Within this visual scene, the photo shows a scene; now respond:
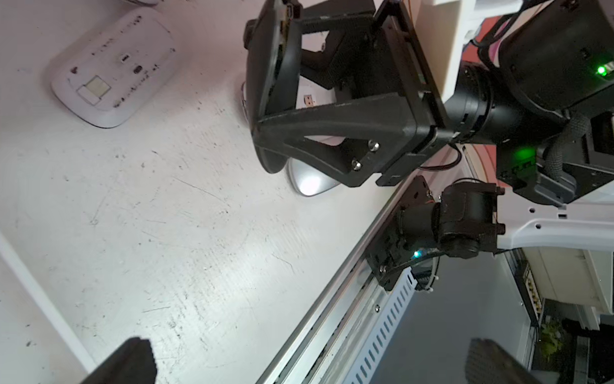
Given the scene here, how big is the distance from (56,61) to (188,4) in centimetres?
13.6

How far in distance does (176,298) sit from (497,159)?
0.977ft

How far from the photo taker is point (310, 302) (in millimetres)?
395

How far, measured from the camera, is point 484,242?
0.41m

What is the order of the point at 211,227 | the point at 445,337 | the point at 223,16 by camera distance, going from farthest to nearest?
the point at 445,337, the point at 223,16, the point at 211,227

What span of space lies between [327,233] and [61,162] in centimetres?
27.7

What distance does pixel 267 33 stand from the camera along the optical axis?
15.9 cm

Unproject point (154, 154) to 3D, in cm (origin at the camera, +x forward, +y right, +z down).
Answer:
(30.0, -13.4, -3.2)

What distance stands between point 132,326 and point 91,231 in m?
0.08

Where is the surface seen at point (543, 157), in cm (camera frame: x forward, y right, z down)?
(24.6, 18.1, -2.5)

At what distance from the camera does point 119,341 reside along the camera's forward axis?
10.67 inches

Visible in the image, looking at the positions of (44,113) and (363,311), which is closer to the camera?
(44,113)

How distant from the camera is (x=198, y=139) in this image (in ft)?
1.07

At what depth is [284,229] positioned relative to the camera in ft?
1.26

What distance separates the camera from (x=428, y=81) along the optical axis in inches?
7.44

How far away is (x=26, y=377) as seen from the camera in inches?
9.25

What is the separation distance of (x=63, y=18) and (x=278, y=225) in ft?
0.84

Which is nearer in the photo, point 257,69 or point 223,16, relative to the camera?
point 257,69

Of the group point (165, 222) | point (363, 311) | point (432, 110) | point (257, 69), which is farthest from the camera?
point (363, 311)

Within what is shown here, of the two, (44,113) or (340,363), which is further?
(340,363)

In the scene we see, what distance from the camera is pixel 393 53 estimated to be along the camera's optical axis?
0.617 ft

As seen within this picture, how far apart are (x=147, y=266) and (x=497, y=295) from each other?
2.385 ft

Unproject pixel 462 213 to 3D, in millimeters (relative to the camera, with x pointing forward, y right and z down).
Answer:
(423, 201, 25)
